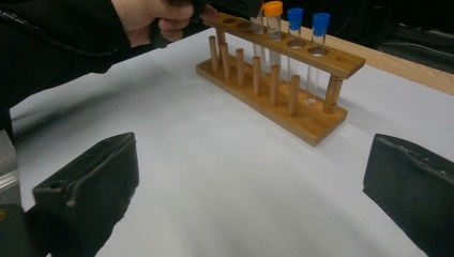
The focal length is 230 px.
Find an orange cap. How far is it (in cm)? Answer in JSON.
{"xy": [271, 13], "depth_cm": 26.6}
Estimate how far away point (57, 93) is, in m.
0.40
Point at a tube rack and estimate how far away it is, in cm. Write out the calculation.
Pixel: (311, 120)
Endpoints: (260, 112), (286, 34)
Size in the image = √((286 - 260)² + (112 - 34)²) = 82 px
True size ≈ 10.3 cm
Depth = focal length · true size / size in the image = 230 · 10.3 / 82 = 28.9 cm
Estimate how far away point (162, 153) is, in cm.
28.4
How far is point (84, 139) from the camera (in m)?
0.31
